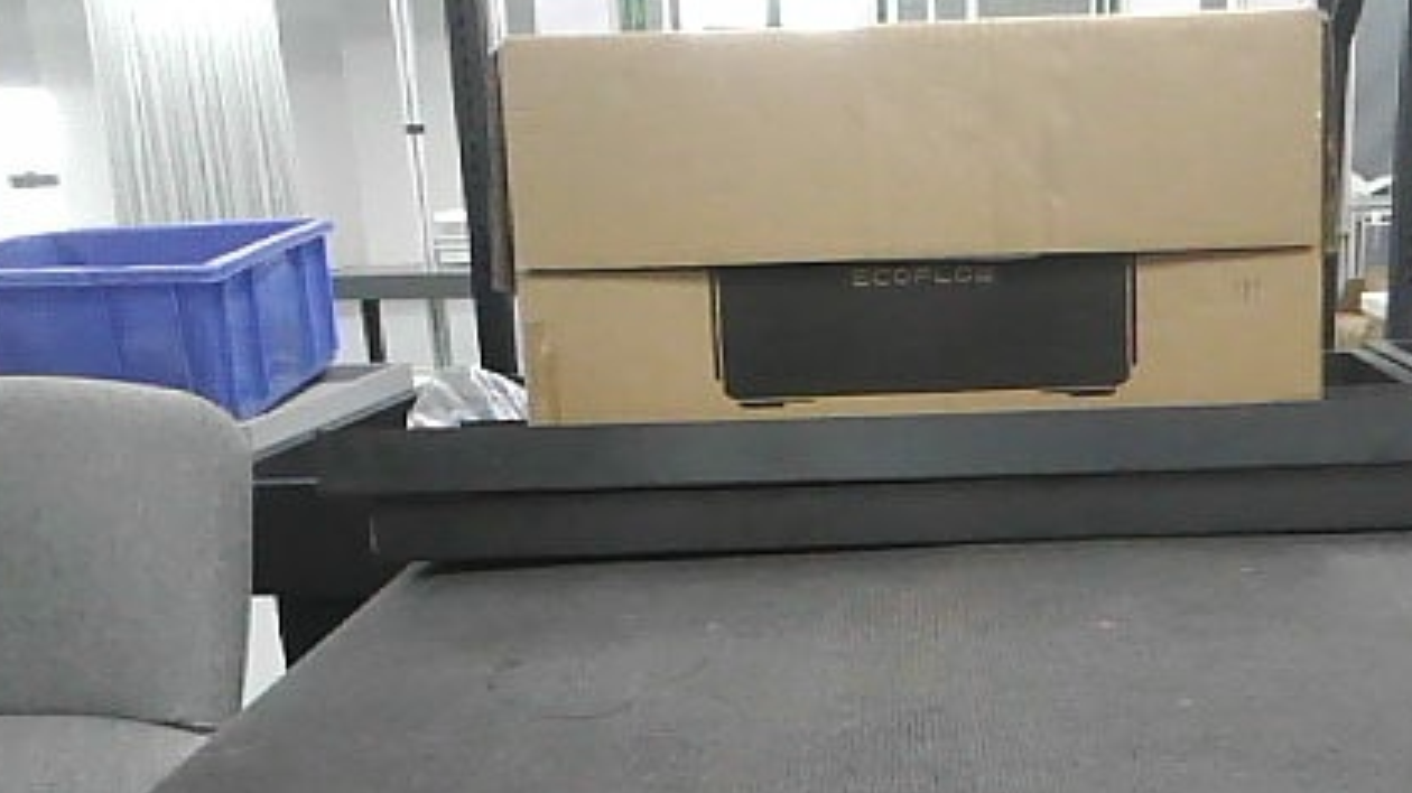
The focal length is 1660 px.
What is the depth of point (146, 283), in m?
1.45
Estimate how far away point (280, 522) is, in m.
1.21
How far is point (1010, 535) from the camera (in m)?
0.94
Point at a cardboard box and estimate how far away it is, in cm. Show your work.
Pixel: (1020, 210)
Opposite edges: (516, 231), (1323, 204)
Apparent size = sqrt((1323 - 516)^2 + (231 - 204)^2) = 807 px
Real size ≈ 45.1 cm
Depth = focal length * real size / apparent size = 1660 * 45.1 / 807 = 92.8 cm
